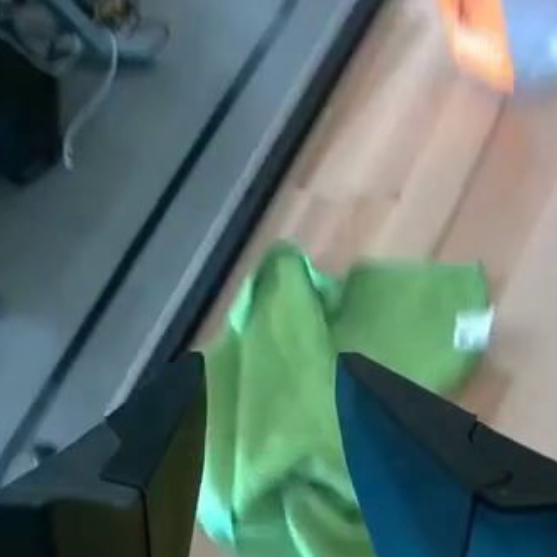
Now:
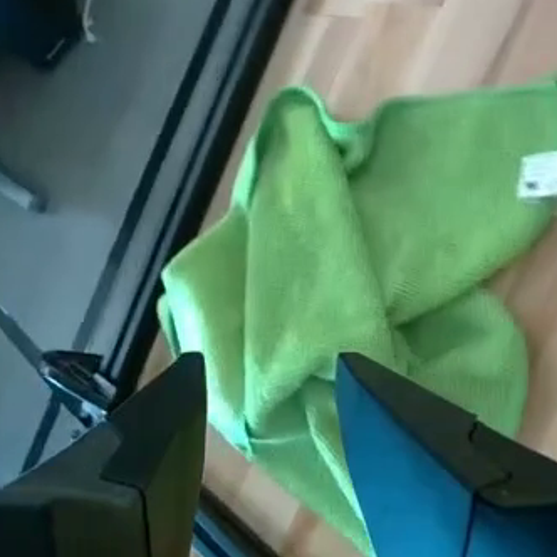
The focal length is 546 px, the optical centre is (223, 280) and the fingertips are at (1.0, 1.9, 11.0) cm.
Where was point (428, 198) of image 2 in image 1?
[387, 341]
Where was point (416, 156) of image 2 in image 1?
[379, 309]
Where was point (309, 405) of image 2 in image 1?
[287, 498]
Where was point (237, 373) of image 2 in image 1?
[228, 465]
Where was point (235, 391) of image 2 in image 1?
[224, 482]
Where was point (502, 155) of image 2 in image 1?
[441, 314]
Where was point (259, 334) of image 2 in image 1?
[249, 431]
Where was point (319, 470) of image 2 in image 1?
out of view
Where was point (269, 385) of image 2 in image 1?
[256, 475]
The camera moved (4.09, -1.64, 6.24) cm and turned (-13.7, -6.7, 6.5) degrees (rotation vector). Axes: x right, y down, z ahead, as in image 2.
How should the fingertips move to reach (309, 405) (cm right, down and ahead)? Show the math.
Match in image 1: (287, 498)
Lens distortion: small
Without the rotation = (287, 498) rotated by (13.7, 6.7, -6.5) degrees = (363, 349)
Shift in y = 349 - 405 = -56 px
Pixels from centre = 349 - 280 = 69 px
Depth = (focal length * move down - pixels from centre * move ahead) / shift = (546 * (-1.64) - 69 * 6.24) / (-56) = (-895.44 - 430.56) / (-56) = -1326 / (-56) = 23.7 cm
Right of the camera = (x - centre x) * depth / focal length = (309 - 223) * 23.7 / 546 = 3.7 cm
Down from the camera = (y - centre y) * depth / focal length = (405 - 280) * 23.7 / 546 = 5.4 cm
From the fingertips = (right, down, depth) - fingertips = (3.7, 5.4, 23.7) - (1.0, 1.9, 11.0) = (2.7, 3.5, 12.7) cm
If I closed now, would that point be between the fingertips? no
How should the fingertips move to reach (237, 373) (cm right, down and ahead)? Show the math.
Match in image 1: (228, 465)
Lens distortion: small
Without the rotation = (228, 465) rotated by (13.7, 6.7, -6.5) degrees = (303, 324)
Shift in x = 303 - 237 = 66 px
Pixels from centre = 303 - 223 = 80 px
Depth = (focal length * move right - pixels from centre * move ahead) / shift = (546 * 4.09 - 80 * 6.24) / 66 = (2233.14 - 499.2) / 66 = 1733.94 / 66 = 26.3 cm
Right of the camera = (x - centre x) * depth / focal length = (237 - 223) * 26.3 / 546 = 0.7 cm
Down from the camera = (y - centre y) * depth / focal length = (373 - 280) * 26.3 / 546 = 4.5 cm
From the fingertips = (right, down, depth) - fingertips = (0.7, 4.5, 26.3) - (1.0, 1.9, 11.0) = (-0.3, 2.6, 15.3) cm
If I closed now, would that point be between the fingertips? no
